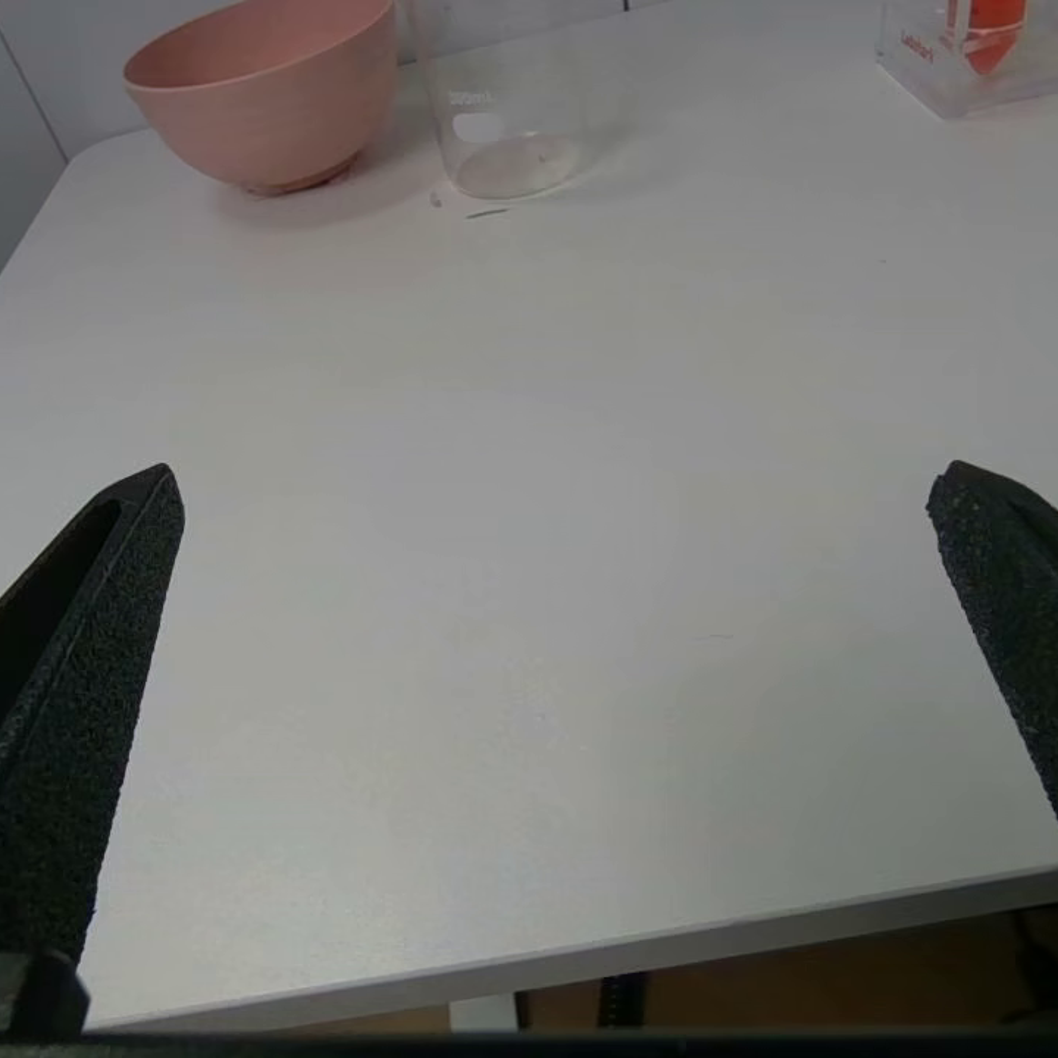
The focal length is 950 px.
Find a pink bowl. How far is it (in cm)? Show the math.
Pixel: (259, 85)
Edge pixels: (132, 96), (391, 96)
Size in the image = 391 - 132 = 259 px
Actual size ≈ 12.9 cm
Depth = focal length × actual size / size in the image = 950 × 12.9 / 259 = 47.3 cm
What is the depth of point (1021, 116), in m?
0.41
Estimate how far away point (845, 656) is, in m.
0.25
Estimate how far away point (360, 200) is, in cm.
48.9
